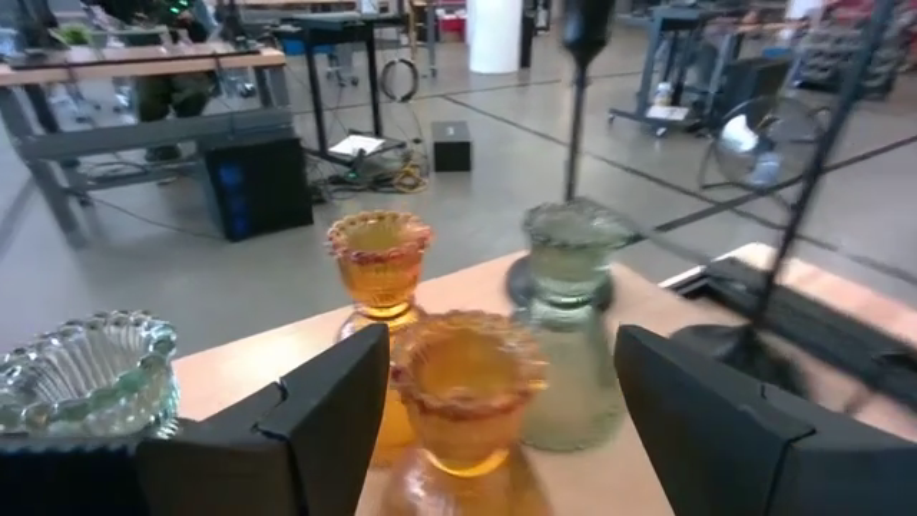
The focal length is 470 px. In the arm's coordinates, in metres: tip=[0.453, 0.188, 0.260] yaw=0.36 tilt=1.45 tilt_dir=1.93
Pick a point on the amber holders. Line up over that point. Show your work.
Amber holders: at (462, 386)
Where the gripper would land: (498, 392)
Offset right in the image ≈ -0.009 m
Offset up in the image ≈ 0.005 m
Image right, in the arm's axes = (cos(yaw), sin(yaw)) = (cos(0.36), sin(0.36)) = (0.936, 0.352)
Image up, in the arm's axes = (-sin(yaw), cos(yaw)) = (-0.352, 0.936)
Move = offset right * image right + offset up * image up = -0.009 * (0.936, 0.352) + 0.005 * (-0.352, 0.936) = (-0.010, 0.002) m
Goal = tip + move = (0.453, 0.188) + (-0.010, 0.002) = (0.443, 0.190) m
Length of the move = sqrt((-0.010)^2 + 0.002^2) = 0.010 m
Lined up to begin with (within 0.02 m)? 0.010 < 0.02, so yes
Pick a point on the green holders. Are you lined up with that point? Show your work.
Green holders: at (569, 337)
Where the gripper would land: (498, 392)
Offset right in the image ≈ 0.036 m
Offset up in the image ≈ 0.065 m
Image right, in the arm's axes = (cos(yaw), sin(yaw)) = (cos(0.36), sin(0.36)) = (0.936, 0.352)
Image up, in the arm's axes = (-sin(yaw), cos(yaw)) = (-0.352, 0.936)
Move = offset right * image right + offset up * image up = 0.036 * (0.936, 0.352) + 0.065 * (-0.352, 0.936) = (0.011, 0.074) m
Goal = tip + move = (0.453, 0.188) + (0.011, 0.074) = (0.464, 0.262) m
Length of the move = sqrt(0.011^2 + 0.074^2) = 0.075 m
Lined up (within 0.02 m)? 0.075 >= 0.02, so no
